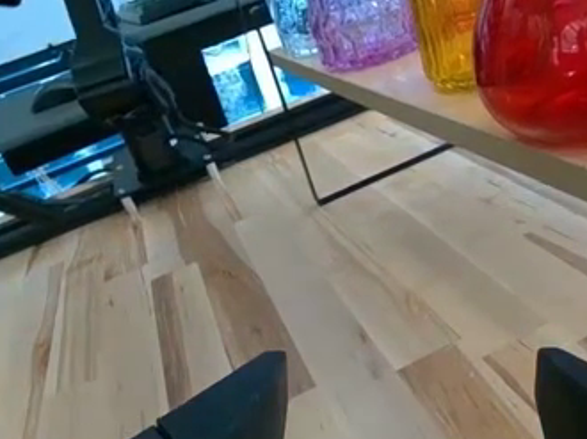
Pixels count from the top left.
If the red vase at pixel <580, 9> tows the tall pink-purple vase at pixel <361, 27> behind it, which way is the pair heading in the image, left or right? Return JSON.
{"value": "right"}
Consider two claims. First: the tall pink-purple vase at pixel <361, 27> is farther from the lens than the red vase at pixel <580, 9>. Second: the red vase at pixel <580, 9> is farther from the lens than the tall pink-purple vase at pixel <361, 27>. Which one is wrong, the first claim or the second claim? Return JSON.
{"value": "the second claim"}
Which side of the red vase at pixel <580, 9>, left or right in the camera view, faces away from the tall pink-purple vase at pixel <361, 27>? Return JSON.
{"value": "right"}
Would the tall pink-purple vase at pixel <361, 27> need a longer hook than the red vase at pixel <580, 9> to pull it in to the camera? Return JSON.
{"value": "yes"}
